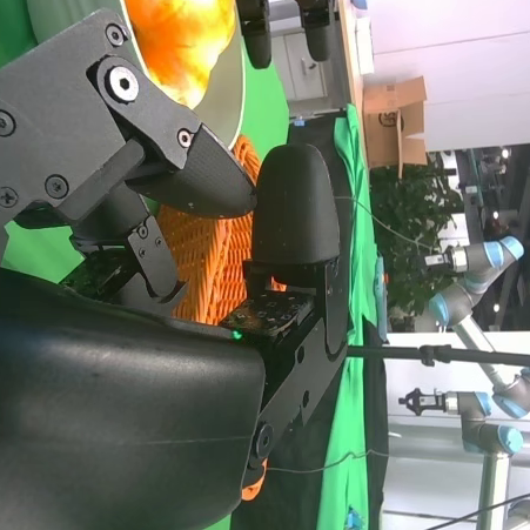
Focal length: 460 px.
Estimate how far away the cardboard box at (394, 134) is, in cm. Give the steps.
Actual size ≈ 44.5 cm
Endpoints: (394, 85), (395, 165)
Size in pixels = √((395 − 394)² + (165 − 85)²) = 80 px
Depth = focal length × actual size / size in pixels = 460 × 44.5 / 80 = 255.9 cm
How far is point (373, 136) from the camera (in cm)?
255.4
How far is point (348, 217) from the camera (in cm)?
119.9
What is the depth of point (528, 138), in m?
2.894
